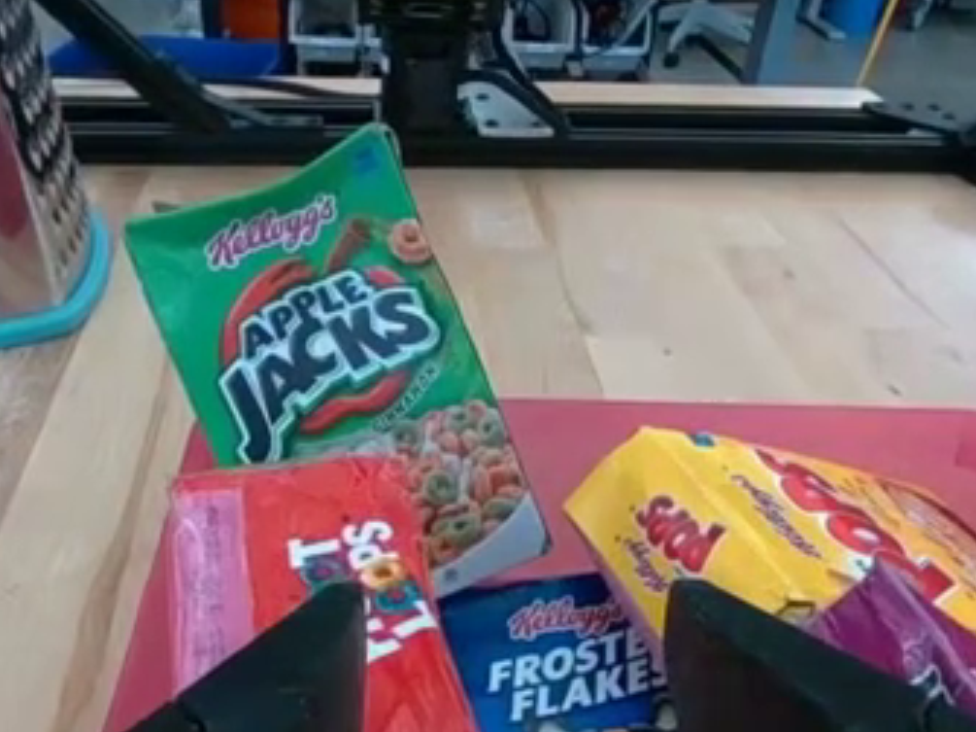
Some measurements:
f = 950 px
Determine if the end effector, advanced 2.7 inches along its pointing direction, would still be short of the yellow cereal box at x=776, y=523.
yes

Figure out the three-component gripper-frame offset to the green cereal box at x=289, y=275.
1.7 inches to the left, then 0.6 inches up, then 5.7 inches forward

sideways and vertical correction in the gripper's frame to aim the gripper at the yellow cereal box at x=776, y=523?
2.8 inches to the right, then 1.4 inches down

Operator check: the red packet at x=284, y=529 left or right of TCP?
left

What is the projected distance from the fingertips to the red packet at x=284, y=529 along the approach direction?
1.7 inches

